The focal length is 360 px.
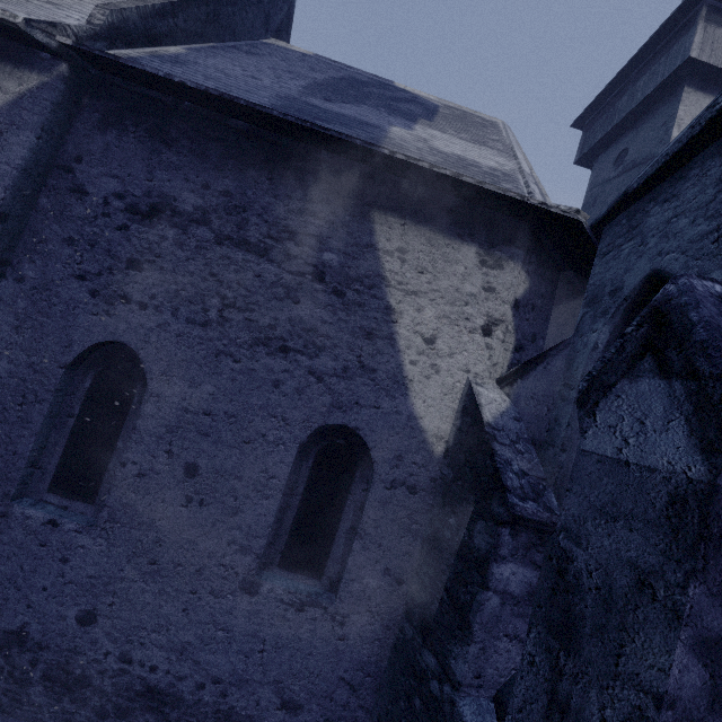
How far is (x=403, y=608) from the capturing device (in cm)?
425

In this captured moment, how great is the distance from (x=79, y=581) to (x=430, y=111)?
9.51 metres

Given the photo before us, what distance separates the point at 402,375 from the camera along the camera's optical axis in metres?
4.47

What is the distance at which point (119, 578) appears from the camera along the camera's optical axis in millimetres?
4121

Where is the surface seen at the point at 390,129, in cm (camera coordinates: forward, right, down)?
(555, 46, -356)

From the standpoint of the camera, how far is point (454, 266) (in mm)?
4609

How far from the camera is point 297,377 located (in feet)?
14.4

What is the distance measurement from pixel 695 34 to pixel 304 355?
11193mm

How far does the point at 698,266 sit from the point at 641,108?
9.83m

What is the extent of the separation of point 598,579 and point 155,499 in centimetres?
442

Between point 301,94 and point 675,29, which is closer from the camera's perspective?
point 301,94

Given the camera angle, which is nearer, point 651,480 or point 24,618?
point 651,480

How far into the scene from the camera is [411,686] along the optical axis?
374cm

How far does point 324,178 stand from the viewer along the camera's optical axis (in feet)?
15.1

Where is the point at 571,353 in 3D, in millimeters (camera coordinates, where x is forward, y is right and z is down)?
(4191, 2443, -85)

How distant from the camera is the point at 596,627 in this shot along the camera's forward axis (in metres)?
1.33

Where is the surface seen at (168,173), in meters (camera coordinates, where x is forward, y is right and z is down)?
(4.52, -2.41, -2.35)

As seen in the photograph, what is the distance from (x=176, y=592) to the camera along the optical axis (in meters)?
4.14

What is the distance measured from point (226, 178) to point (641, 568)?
5.21m

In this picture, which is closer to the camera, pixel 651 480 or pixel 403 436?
pixel 651 480

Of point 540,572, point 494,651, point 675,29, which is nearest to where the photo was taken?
point 494,651

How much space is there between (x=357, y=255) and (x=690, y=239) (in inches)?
126

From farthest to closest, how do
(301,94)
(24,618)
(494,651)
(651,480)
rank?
(301,94) > (24,618) > (494,651) > (651,480)
